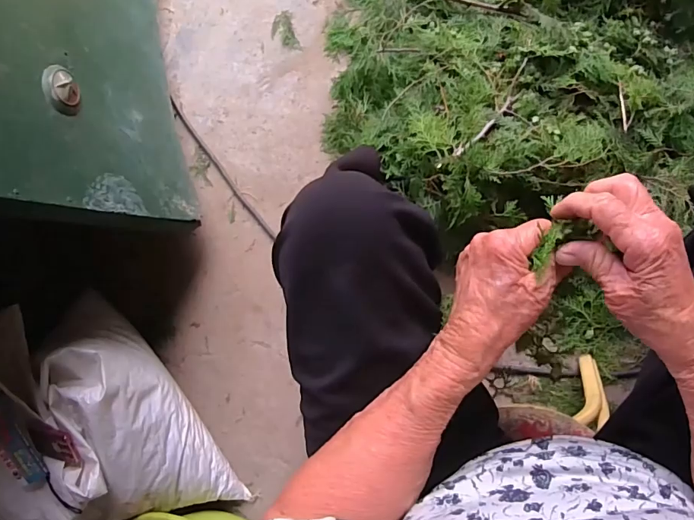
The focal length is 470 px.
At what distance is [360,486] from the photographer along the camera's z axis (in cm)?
28.9

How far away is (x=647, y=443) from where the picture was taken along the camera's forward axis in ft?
1.003

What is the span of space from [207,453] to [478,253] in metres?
0.745

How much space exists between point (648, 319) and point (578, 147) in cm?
41.9

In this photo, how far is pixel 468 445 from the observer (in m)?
0.342

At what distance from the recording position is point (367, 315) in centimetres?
32.5

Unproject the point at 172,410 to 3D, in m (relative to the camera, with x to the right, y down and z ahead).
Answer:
(-0.341, 0.268, 0.803)

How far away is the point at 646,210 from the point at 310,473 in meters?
0.288

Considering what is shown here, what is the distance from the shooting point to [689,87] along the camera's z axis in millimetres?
577

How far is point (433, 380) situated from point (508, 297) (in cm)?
7.4

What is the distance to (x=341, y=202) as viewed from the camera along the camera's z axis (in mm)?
332

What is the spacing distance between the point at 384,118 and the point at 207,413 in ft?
2.181

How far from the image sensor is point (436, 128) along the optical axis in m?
0.618

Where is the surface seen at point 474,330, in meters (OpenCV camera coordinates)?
(0.081, 0.046, 0.291)

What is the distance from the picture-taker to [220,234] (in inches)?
35.48

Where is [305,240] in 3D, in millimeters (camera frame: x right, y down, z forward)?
(-30, -13, 331)

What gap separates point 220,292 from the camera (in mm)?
899
